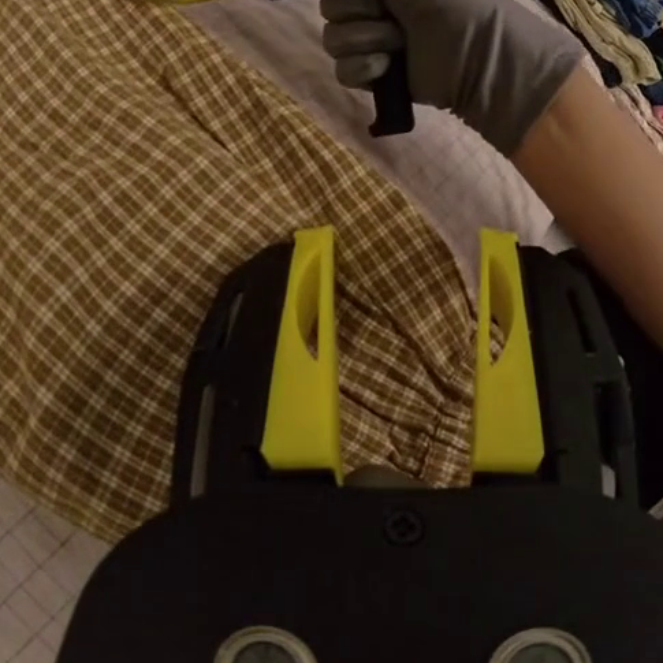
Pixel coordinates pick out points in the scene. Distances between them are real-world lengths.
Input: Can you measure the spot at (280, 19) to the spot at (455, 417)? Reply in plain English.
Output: A string stretched from the spot at (280, 19) to the spot at (455, 417) would measure 17 inches.
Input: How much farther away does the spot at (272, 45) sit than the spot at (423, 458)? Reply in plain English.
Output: Compared with the spot at (423, 458), the spot at (272, 45) is farther from the lens by 4 inches.
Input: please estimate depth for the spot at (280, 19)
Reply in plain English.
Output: The spot at (280, 19) lies at roughly 13 inches from the camera.
